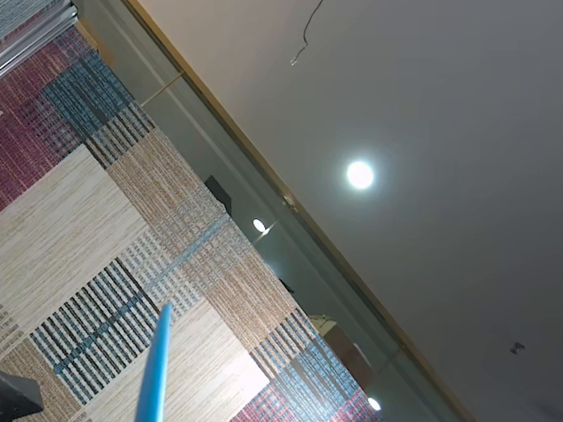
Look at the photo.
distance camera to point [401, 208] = 7.6ft
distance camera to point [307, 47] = 6.9ft
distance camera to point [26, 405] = 0.7ft
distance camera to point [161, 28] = 9.0ft
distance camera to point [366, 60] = 6.5ft
